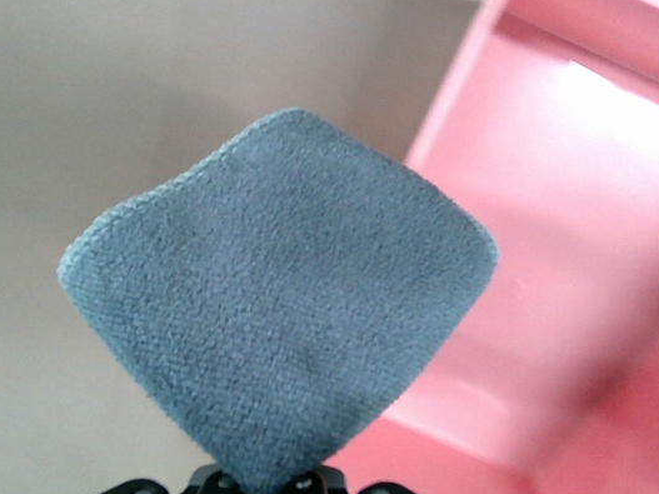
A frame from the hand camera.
- Is the spot at pixel (342, 139) less than 90 mm from the camera?
- nope
- Estimate the camera's range to the spot at pixel (493, 205). Answer in millimeters.
- roughly 332 mm
- Is the separation between the spot at pixel (61, 458) and the camera under 300 mm?
- nope
- How far do you reckon the spot at pixel (562, 149) is from the spot at pixel (61, 458) (millimeters)?
- roughly 528 mm
- Figure out whether the spot at pixel (562, 149) or the spot at pixel (189, 423) is nearer the camera.
- the spot at pixel (189, 423)
- Report the depth value at the spot at pixel (14, 43). Answer in millimeters.
- roughly 332 mm
- distance from the spot at pixel (342, 139) to the spot at pixel (14, 43) (millimeters)?
- roughly 315 mm
- Straight-line distance, the spot at pixel (638, 384) to the spot at pixel (189, 423) (millimeters)?
- roughly 361 mm
